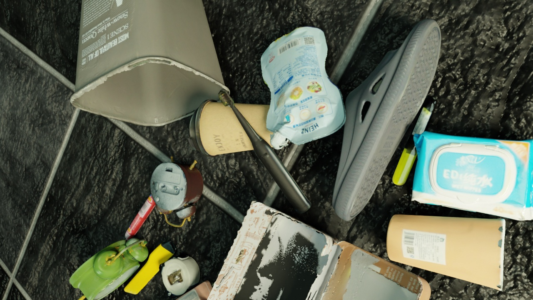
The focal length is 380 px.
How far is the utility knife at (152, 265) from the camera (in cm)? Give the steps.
Edge pixels: (170, 243), (127, 292)
True span parallel to the image plane ≈ 12.2 cm
Apparent span = √((170 − 127)² + (292 − 243)²) = 65 px
Depth = focal length × true span / apparent span = 380 × 12.2 / 65 = 71.3 cm
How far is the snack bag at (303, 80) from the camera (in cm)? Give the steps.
Edge pixels: (283, 35), (313, 140)
True span parallel to the image plane ≈ 15.2 cm
Apparent span = √((313 − 283)² + (140 − 35)²) = 109 px
Depth = focal length × true span / apparent span = 380 × 15.2 / 109 = 53.0 cm
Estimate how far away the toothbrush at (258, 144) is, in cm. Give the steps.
Edge pixels: (220, 90), (306, 211)
True span parallel to the image plane ≈ 21.1 cm
Apparent span = √((306 − 220)² + (211 − 90)²) = 148 px
Depth = focal length × true span / apparent span = 380 × 21.1 / 148 = 54.2 cm
